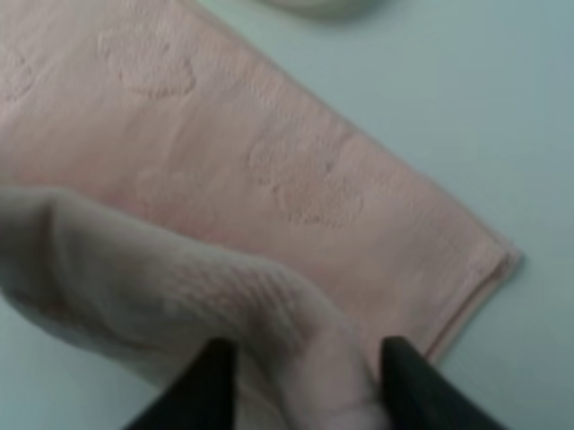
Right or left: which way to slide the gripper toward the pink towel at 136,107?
left
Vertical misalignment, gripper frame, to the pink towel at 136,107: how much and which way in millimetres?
30 millimetres up
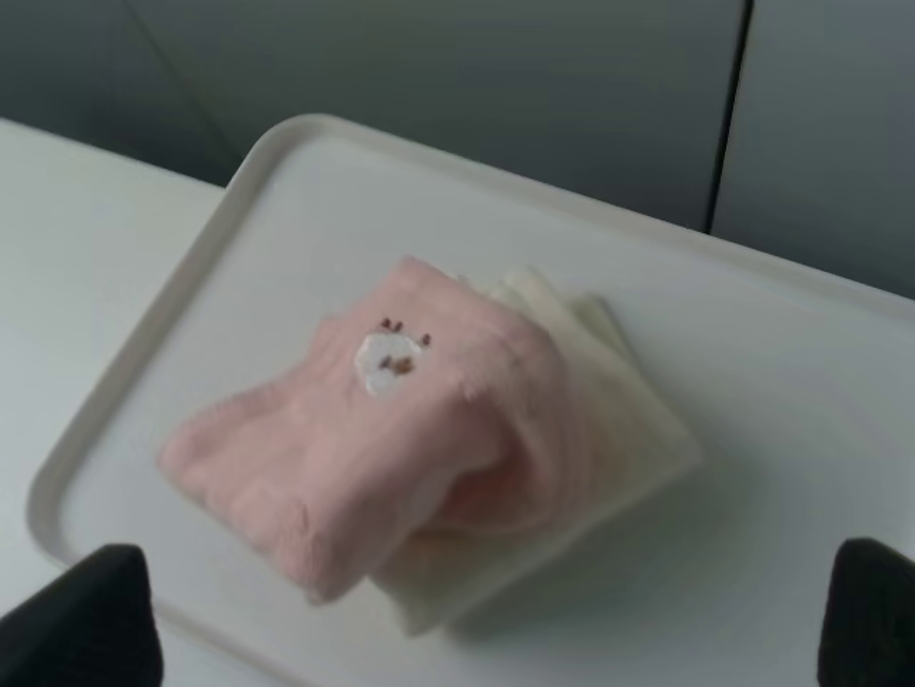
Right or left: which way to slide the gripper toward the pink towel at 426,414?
left
